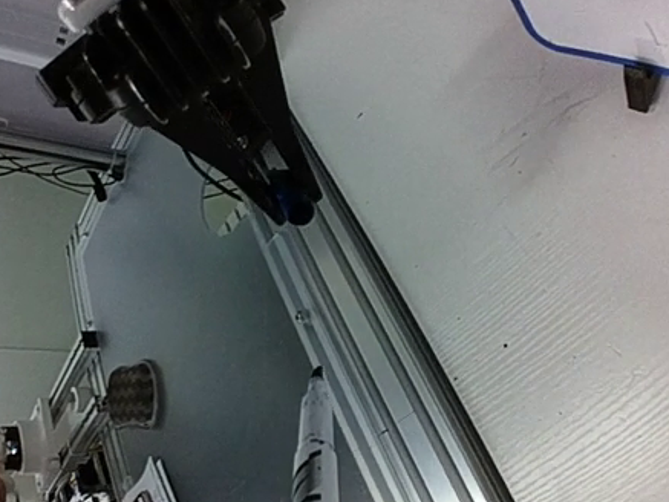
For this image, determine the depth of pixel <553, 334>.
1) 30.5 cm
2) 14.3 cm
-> 1
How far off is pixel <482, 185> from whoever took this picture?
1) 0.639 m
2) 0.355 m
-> 2
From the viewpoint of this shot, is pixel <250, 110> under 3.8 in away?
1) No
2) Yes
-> 1
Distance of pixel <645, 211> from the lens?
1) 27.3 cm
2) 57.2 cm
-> 1
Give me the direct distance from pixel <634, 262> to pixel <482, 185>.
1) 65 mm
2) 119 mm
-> 2
